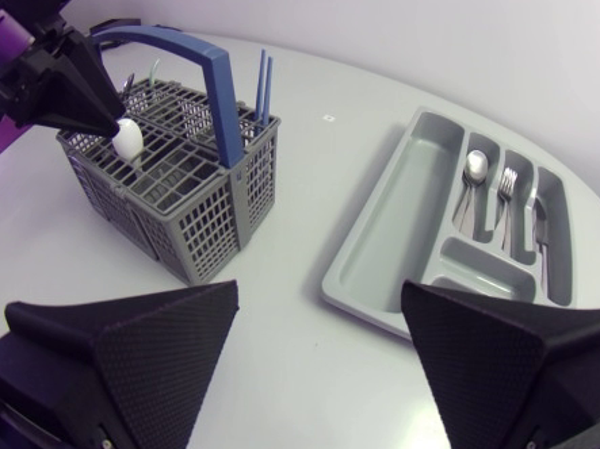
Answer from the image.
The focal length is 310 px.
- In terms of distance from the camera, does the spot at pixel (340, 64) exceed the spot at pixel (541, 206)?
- yes
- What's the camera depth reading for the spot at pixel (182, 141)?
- approximately 24.9 centimetres
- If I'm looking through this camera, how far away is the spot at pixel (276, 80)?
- approximately 58.4 centimetres
